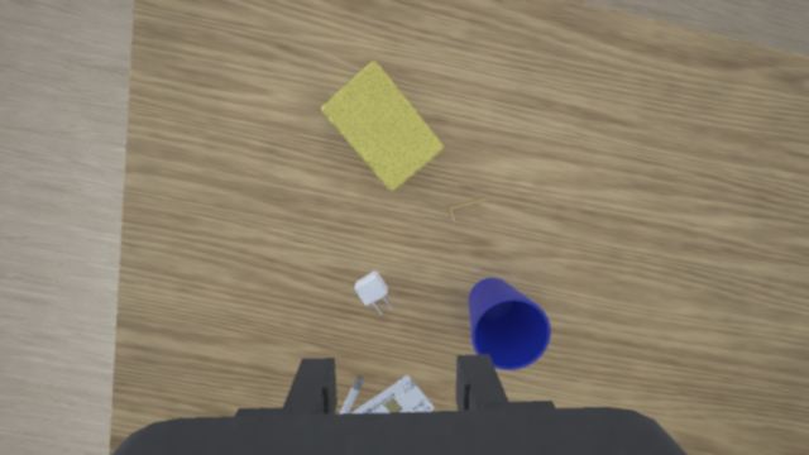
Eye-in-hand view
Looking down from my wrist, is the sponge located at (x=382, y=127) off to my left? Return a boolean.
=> true
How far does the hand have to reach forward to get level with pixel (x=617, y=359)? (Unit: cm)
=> 27.6 cm
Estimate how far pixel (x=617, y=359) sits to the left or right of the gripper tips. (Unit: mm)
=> 255 mm to the right
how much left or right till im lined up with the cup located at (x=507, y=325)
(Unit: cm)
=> 12.0 cm to the right
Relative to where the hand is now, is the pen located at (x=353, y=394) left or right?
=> left
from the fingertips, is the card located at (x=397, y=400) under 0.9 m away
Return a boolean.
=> true
